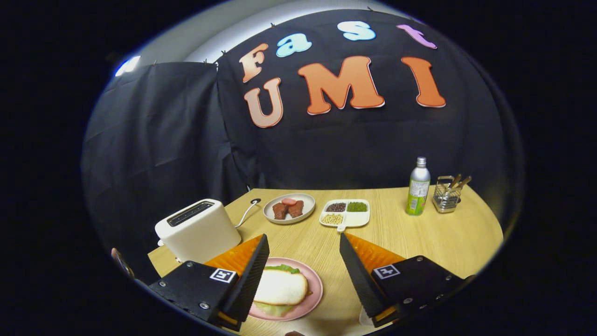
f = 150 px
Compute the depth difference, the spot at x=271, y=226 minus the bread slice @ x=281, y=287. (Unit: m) 0.288m
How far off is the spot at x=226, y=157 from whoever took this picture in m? 1.069m
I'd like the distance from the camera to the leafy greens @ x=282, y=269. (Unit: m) 0.249m
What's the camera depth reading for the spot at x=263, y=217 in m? 0.556m
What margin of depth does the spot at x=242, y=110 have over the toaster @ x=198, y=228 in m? 0.681m
